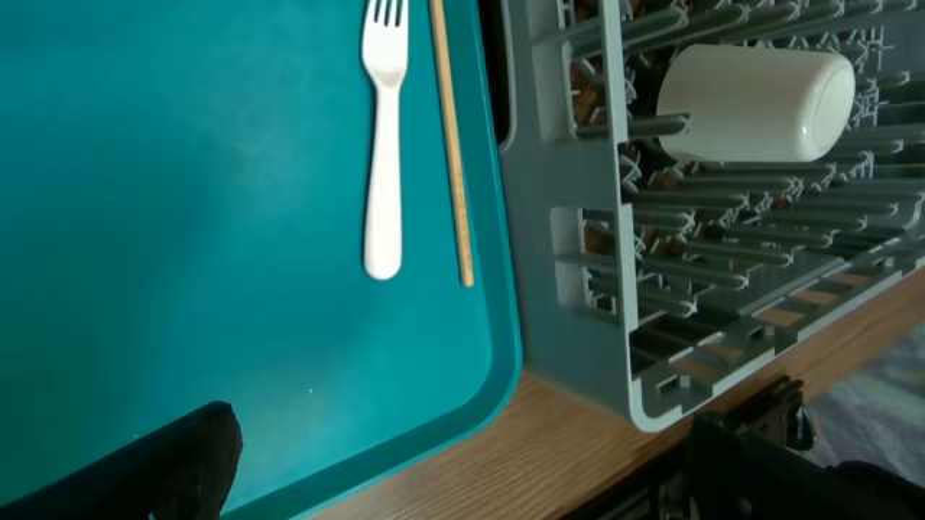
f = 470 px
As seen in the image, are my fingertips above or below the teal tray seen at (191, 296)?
Below.

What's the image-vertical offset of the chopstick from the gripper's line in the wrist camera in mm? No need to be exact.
Up 78 millimetres.

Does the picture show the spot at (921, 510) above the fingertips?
No.

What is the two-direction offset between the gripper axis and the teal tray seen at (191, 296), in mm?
Left 133 millimetres; down 44 millimetres.

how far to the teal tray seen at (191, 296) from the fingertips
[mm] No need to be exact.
189 millimetres.

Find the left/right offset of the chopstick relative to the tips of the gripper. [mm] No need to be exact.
Left 14 millimetres.

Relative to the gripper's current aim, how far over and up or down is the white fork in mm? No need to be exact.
Left 42 millimetres; up 72 millimetres.

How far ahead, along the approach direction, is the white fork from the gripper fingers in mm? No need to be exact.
205 millimetres.

